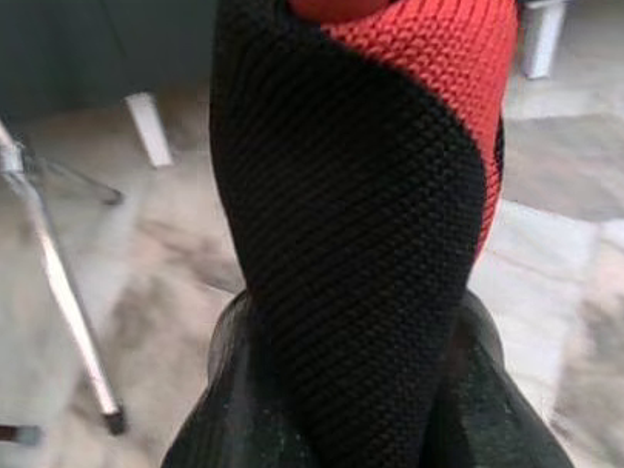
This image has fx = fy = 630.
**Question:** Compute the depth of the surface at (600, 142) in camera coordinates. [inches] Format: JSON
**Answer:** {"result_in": 42.4}

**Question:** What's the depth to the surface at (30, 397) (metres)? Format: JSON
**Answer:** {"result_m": 0.855}

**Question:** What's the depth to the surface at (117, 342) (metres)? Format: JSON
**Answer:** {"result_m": 0.903}

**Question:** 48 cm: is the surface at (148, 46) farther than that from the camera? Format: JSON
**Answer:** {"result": true}

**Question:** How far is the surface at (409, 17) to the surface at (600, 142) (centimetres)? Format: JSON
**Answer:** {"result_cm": 113.7}

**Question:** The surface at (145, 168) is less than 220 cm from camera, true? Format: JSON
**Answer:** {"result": true}

